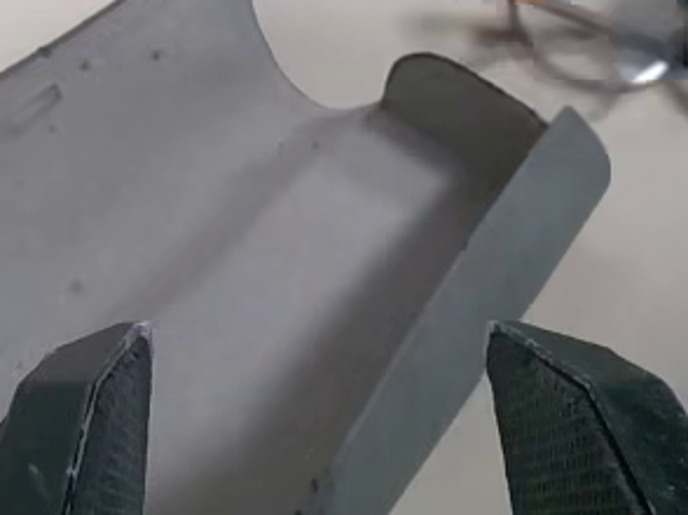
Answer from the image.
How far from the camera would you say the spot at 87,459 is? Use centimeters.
7.1 centimeters

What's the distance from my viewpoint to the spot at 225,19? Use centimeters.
24.8 centimeters

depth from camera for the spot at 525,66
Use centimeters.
26.7 centimeters

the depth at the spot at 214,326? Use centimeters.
19.1 centimeters

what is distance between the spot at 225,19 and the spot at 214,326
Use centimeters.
9.8 centimeters

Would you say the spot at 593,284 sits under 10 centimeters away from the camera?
no

